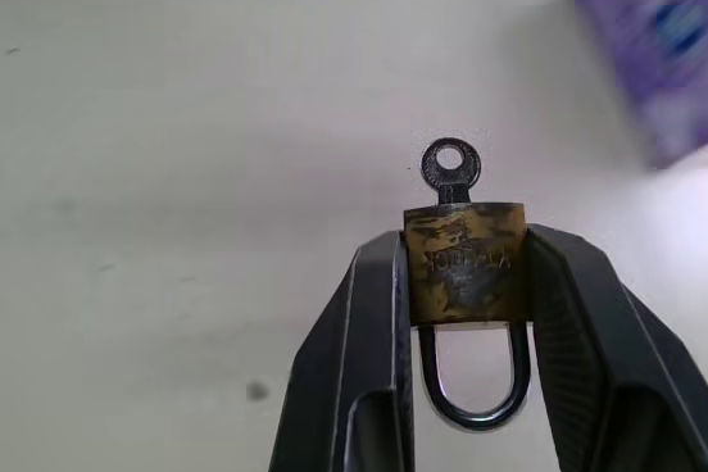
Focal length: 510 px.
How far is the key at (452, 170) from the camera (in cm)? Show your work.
Actual span: about 1.2 cm
Edges: (421, 170), (480, 170)
Span in the image = 480 - 421 = 59 px
Distance = focal length * actual span / span in the image = 510 * 1.2 / 59 = 10.4 cm
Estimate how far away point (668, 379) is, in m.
0.061
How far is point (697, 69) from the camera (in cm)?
21.6
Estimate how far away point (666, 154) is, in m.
0.241
